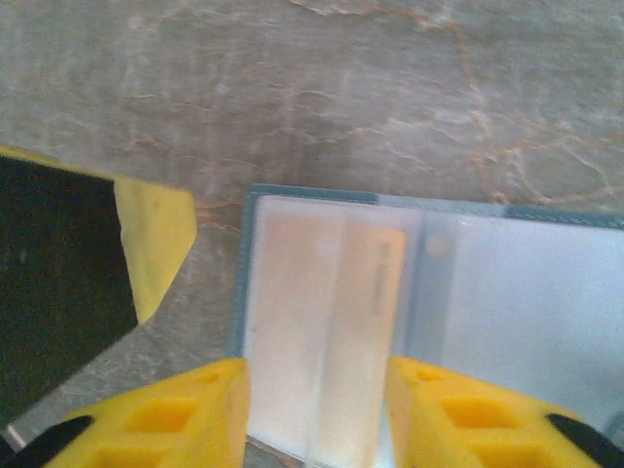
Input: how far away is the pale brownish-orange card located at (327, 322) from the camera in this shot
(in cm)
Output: ~15.0 cm
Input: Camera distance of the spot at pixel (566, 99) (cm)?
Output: ~11.7 cm
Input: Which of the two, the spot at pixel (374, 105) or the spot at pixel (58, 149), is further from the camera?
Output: The spot at pixel (58, 149)
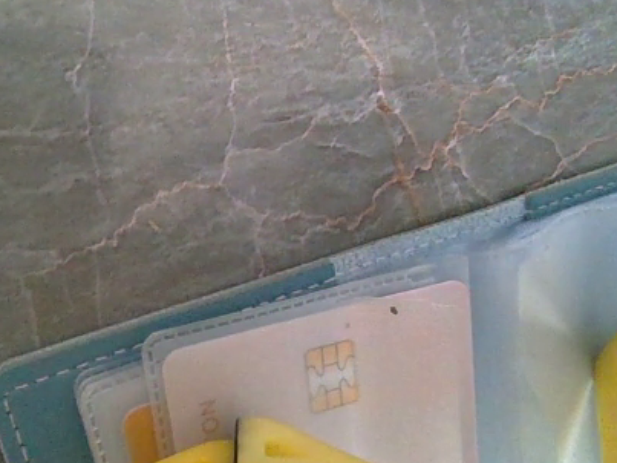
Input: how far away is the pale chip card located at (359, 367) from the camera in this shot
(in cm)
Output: ~10.4 cm
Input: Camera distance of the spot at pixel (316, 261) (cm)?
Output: ~10.5 cm
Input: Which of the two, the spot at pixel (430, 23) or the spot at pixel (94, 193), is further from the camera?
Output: The spot at pixel (430, 23)
